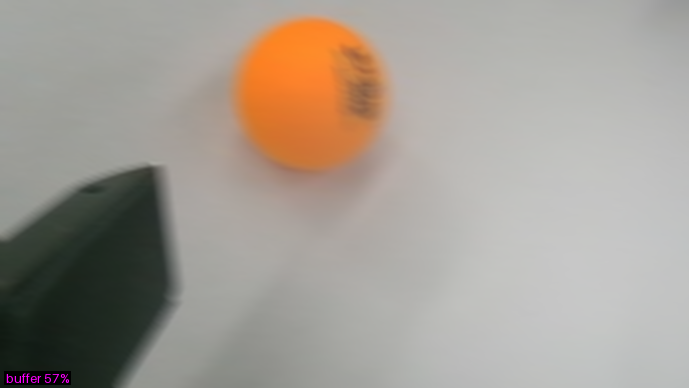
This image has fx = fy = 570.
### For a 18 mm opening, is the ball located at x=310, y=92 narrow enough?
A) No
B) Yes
A) No

